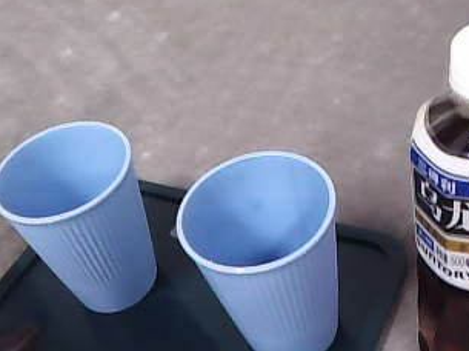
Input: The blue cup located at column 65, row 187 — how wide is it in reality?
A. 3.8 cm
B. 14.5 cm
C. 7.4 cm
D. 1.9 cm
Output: C
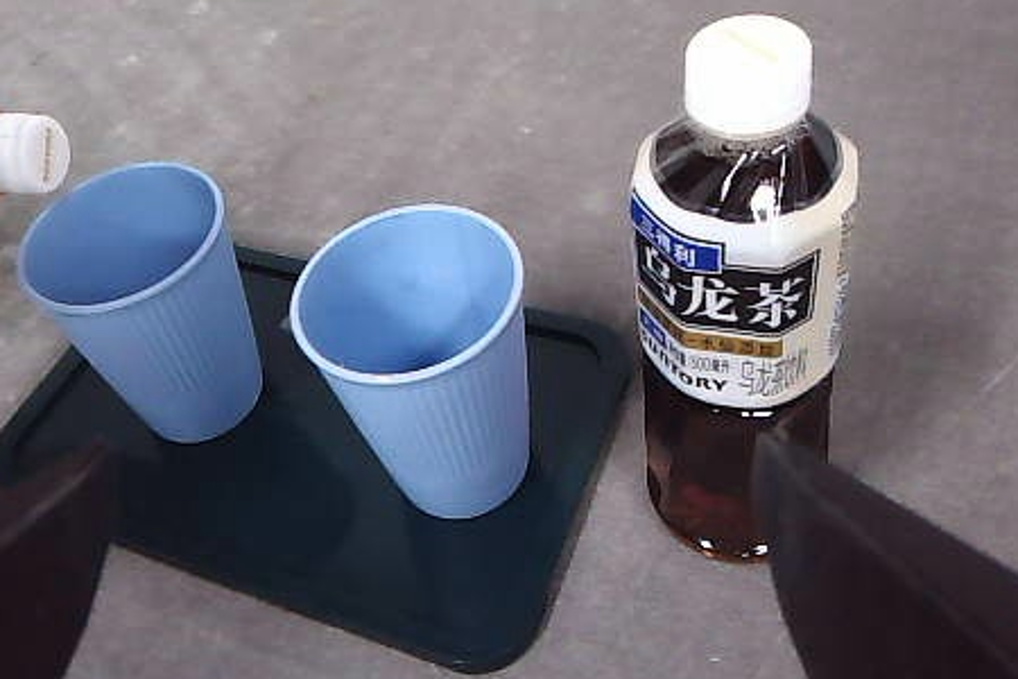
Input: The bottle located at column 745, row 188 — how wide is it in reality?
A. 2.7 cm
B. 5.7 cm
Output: B
